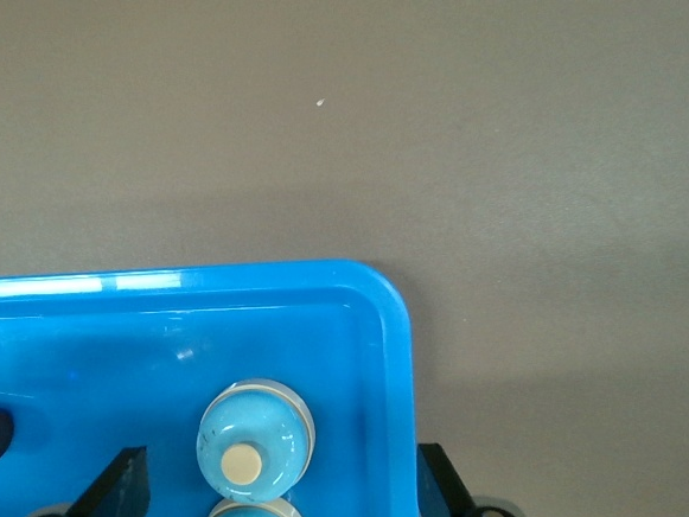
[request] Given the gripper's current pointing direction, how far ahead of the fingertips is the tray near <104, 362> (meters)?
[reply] 0.110 meters.
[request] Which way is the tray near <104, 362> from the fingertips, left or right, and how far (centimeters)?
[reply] Left by 11.1 centimeters.
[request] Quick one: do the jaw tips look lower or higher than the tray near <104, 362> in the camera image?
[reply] Lower.
